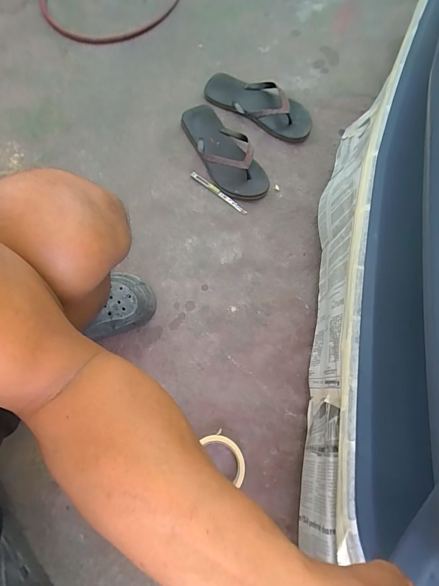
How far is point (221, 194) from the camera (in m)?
0.72
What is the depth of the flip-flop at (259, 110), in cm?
77.9
